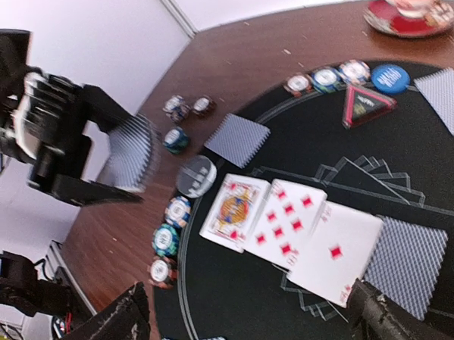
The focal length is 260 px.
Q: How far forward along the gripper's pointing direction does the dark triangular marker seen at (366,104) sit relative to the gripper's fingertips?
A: 21.6 cm
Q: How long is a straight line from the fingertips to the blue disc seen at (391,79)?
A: 30.4 cm
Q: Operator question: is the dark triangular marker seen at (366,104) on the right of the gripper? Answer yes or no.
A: Yes
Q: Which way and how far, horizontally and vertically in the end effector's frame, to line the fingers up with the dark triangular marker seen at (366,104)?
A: Right by 13.8 cm, then up by 4.0 cm
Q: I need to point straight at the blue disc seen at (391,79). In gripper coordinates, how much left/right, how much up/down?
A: Right by 18.0 cm, then up by 7.4 cm
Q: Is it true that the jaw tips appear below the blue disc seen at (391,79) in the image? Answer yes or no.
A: Yes
